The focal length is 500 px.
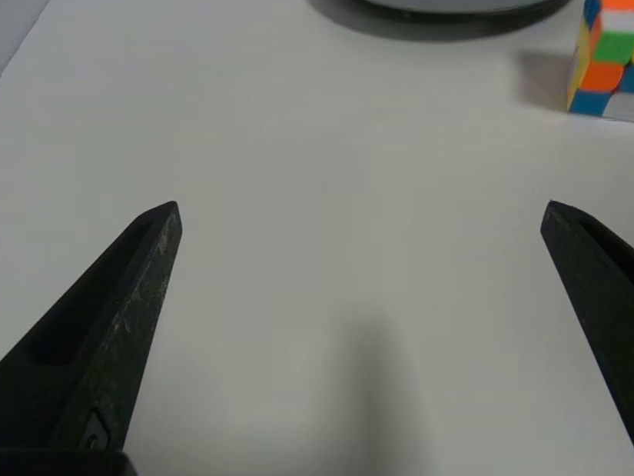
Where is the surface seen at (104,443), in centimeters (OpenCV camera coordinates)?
(-3.3, 3.2, 7.7)

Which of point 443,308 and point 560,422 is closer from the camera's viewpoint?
point 560,422

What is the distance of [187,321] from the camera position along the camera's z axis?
0.763ft

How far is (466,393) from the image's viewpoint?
20.0cm

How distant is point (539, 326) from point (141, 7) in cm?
39.9

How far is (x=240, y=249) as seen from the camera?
254 mm

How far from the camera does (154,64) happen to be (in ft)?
1.189

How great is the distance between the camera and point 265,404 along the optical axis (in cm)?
20.6

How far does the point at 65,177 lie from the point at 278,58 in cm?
16.3

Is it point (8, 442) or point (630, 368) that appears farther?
point (630, 368)

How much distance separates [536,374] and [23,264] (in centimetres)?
25.6

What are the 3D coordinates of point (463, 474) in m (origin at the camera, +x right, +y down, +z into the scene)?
(0.054, 0.086, 0.183)

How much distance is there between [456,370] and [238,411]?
0.091m

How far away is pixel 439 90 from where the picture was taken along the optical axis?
31.0 cm

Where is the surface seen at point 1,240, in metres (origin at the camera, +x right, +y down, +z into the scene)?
(-0.176, 0.001, 0.276)

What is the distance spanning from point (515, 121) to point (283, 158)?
13.7 cm

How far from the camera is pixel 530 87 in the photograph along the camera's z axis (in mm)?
303

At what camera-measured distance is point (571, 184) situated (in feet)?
0.838

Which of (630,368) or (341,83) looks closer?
(630,368)

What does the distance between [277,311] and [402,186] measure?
0.315 ft

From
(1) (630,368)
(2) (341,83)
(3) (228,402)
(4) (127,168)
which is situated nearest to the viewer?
(1) (630,368)

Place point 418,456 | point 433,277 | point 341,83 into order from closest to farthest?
point 418,456 → point 433,277 → point 341,83

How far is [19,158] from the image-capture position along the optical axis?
315 millimetres
